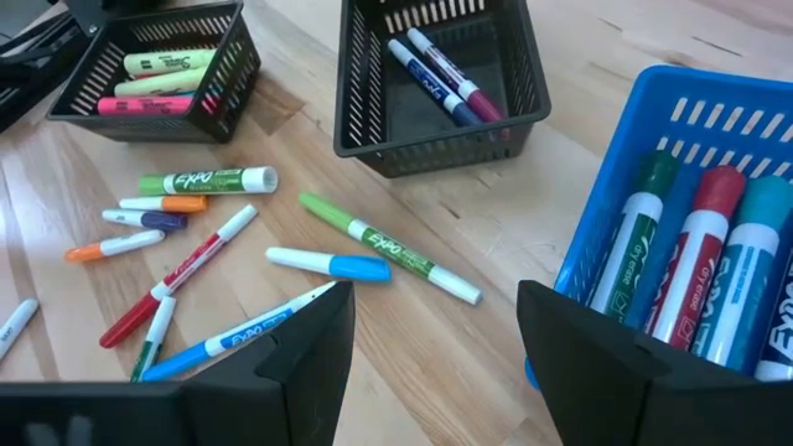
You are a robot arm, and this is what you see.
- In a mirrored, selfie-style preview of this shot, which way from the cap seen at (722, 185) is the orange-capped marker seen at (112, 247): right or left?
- right
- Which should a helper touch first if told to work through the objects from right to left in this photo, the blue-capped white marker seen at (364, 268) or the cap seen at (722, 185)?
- the cap
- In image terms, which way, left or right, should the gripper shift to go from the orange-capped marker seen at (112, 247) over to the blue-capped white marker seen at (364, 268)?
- right
